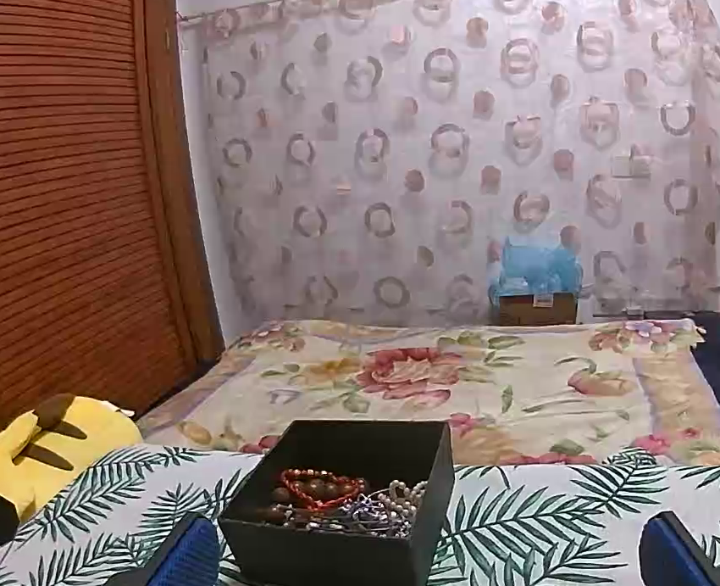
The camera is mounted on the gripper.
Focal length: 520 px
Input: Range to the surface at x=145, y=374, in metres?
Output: 1.304 metres
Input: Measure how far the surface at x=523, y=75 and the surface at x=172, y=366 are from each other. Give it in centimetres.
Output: 167.8 centimetres
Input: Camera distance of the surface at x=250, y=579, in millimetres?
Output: 312 millimetres
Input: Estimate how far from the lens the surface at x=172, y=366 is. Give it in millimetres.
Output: 1412 millimetres
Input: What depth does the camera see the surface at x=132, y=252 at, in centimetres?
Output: 129.5 centimetres
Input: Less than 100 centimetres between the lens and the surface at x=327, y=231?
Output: no
